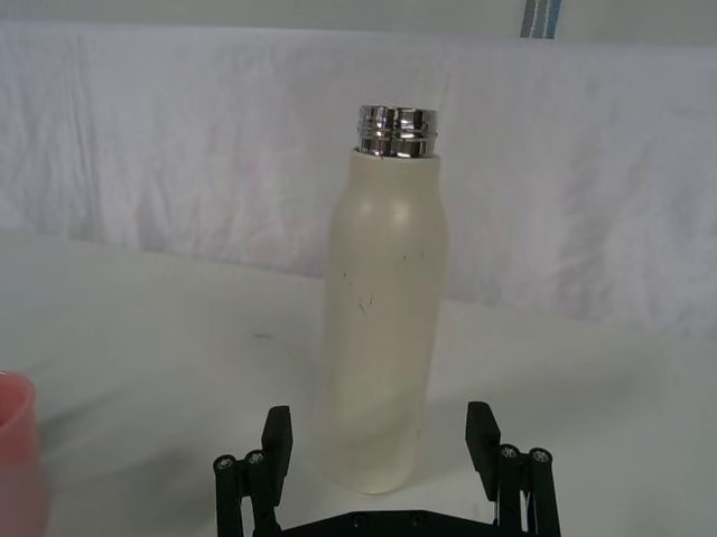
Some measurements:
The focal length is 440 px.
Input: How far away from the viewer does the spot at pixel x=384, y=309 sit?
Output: 8.9in
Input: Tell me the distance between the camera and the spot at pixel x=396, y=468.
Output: 10.8in
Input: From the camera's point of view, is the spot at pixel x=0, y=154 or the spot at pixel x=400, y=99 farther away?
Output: the spot at pixel x=0, y=154
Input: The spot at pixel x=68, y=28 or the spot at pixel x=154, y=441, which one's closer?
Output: the spot at pixel x=154, y=441
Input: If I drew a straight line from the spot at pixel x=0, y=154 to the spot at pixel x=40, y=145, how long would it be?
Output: 3.3in
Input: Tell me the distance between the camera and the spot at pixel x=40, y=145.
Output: 27.0in
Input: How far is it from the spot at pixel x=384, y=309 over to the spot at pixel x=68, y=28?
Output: 26.9in
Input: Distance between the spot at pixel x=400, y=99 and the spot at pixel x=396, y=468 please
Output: 17.0in
